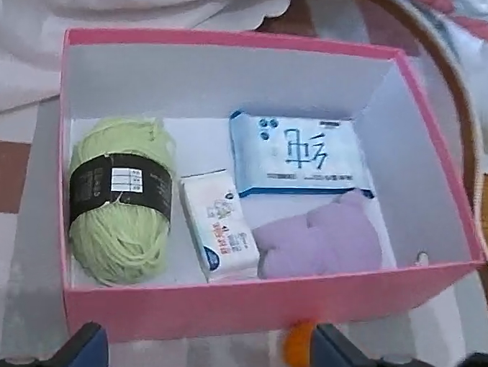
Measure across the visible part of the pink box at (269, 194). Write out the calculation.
Physical size ≈ 22.2 cm
Endpoints: (265, 34), (274, 328)
Apparent size = sqrt((274 - 265)^2 + (328 - 34)^2) = 294 px
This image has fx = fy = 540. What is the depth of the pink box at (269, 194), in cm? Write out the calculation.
Depth = focal length * physical size / apparent size = 540 * 22.2 / 294 = 40.8 cm
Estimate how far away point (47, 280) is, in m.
0.383
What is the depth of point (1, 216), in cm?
40.0
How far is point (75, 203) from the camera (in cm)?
35.1
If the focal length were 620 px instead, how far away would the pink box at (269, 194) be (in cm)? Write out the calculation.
Depth = focal length * physical size / apparent size = 620 * 22.2 / 294 = 46.8 cm
